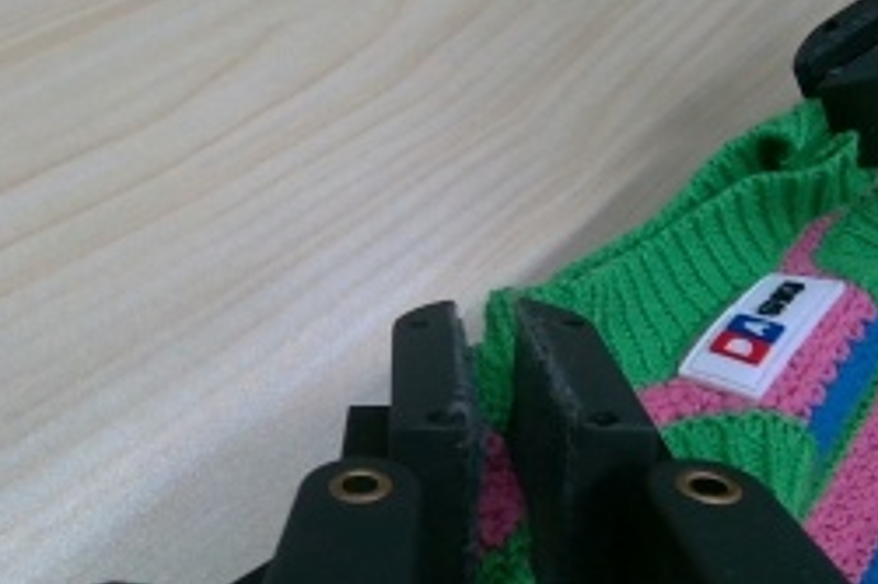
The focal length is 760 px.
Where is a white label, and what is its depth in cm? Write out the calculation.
Position in the image: (743, 354)
Edges: (732, 305), (793, 353)
Apparent size = sqrt((793 - 732)^2 + (353 - 305)^2) = 78 px
True size: about 1.2 cm
Distance = focal length * true size / apparent size = 760 * 1.2 / 78 = 11.7 cm
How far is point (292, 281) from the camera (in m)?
0.167
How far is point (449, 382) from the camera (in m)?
0.087
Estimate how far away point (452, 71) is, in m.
0.213
